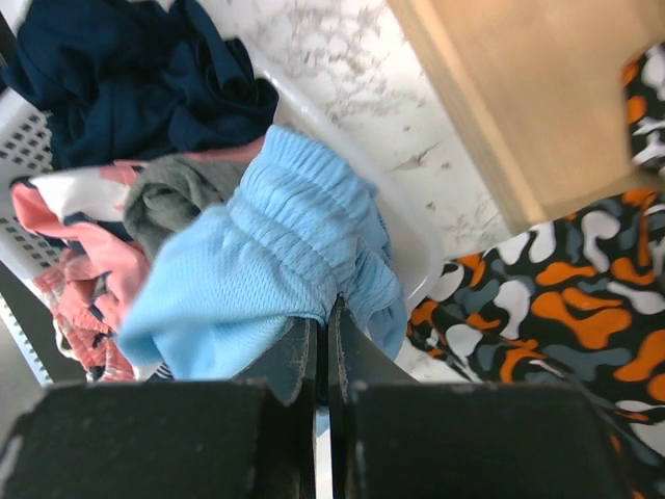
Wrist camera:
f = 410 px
Looking at the spot at pixel <137, 270> and the spot at pixel <664, 334>, what sits nearer the lens is the spot at pixel <137, 270>.
The front-to-back separation from the spot at pixel <230, 457> back to the spot at pixel <123, 364> is 0.267 metres.
A string stretched from the spot at pixel <249, 246> to the spot at pixel <137, 270> would measure 0.152 metres.
The depth of the spot at pixel <90, 47> is 0.269 metres.
The depth at the spot at pixel <249, 246> is 0.128 metres.
Relative to the camera, the spot at pixel <224, 142> sits at a depth of 0.301 metres.
